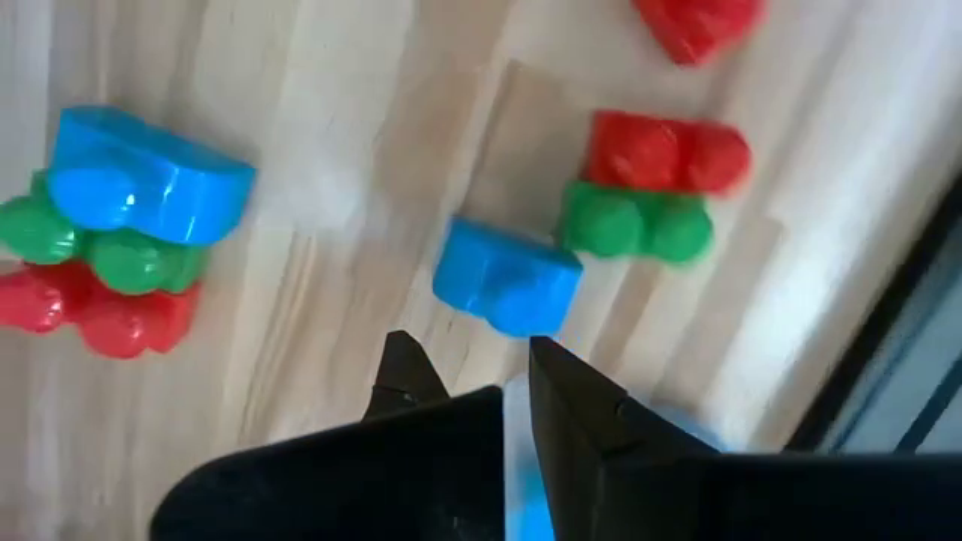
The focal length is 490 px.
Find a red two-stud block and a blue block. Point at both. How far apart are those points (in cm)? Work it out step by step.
Red two-stud block: pixel (653, 155), depth: about 19.4 cm
Blue block: pixel (505, 278), depth: about 20.4 cm
Difference across the image: about 7.7 cm
Depth difference = 20.4 - 19.4 = 1.0 cm
Straight-line distance = sqrt(difference across the image^2 + depth difference^2) = sqrt(7.7^2 + 1.0^2) = 7.8 cm
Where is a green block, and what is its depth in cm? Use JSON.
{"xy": [139, 263], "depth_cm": 18.8}
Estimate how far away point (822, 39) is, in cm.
22.1
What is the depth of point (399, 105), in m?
0.214
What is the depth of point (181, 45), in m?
0.198
